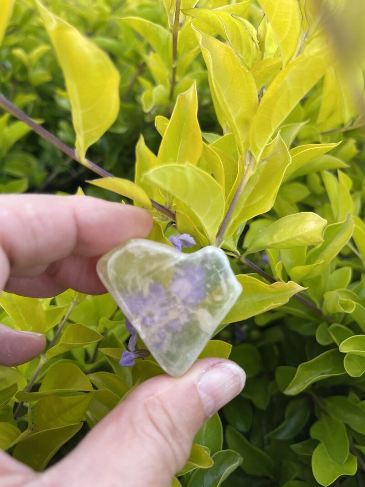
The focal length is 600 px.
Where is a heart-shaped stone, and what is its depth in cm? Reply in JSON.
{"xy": [170, 297], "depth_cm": 19.1}
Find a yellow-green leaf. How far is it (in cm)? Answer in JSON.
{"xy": [231, 87], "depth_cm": 19.2}
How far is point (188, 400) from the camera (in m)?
0.193
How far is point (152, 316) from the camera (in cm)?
19.2
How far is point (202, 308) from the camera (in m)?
0.189
